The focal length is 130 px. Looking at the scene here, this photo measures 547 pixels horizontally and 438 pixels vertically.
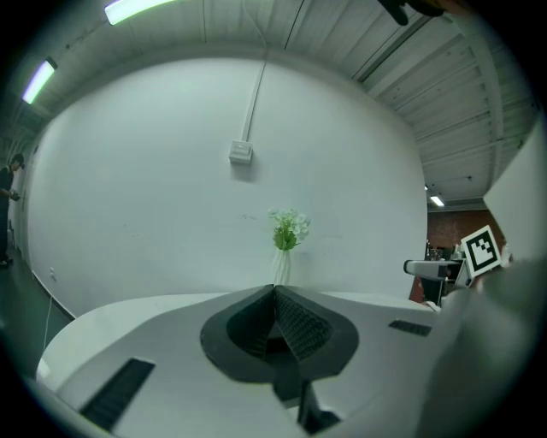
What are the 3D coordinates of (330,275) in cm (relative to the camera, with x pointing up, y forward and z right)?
(-27.6, 59.4, 28.7)

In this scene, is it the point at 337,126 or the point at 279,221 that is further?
the point at 337,126

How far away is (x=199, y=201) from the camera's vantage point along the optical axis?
0.485 m

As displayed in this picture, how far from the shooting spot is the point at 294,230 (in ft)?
1.174

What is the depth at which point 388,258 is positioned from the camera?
0.704 meters

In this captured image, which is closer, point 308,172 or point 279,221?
point 279,221

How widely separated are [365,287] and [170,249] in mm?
1059

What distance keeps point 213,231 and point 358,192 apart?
2.555ft

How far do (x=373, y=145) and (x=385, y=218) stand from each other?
533 mm

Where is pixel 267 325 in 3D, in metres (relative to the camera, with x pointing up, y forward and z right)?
(-0.088, 0.091, -0.005)

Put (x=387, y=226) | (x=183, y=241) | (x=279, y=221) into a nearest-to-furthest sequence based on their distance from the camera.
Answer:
(x=279, y=221)
(x=183, y=241)
(x=387, y=226)

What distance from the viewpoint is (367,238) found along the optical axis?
2.162ft

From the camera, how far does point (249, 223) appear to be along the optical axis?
1.722 ft

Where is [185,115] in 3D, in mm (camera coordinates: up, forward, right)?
(534, 473, -446)

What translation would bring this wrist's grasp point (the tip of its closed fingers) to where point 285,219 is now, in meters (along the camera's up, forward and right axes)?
(0.057, 0.259, 0.028)

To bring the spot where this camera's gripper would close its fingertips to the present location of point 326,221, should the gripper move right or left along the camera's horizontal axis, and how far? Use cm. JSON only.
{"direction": "right", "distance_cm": 25.2}

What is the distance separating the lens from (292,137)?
0.582m

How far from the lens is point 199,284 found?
46.8 cm

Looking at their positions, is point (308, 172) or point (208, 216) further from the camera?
point (308, 172)

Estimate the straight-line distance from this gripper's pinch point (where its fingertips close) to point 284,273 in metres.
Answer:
0.334

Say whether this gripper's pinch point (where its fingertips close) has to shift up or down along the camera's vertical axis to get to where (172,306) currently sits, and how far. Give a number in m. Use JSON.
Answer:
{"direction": "down", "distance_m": 0.228}

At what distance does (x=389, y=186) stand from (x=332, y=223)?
618 millimetres

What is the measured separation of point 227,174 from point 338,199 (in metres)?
0.550

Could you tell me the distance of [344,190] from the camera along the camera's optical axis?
2.078ft

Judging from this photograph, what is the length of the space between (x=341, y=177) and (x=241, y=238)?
596mm

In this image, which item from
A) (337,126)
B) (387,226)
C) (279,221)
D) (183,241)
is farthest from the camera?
(387,226)

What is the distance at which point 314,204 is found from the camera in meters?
0.589
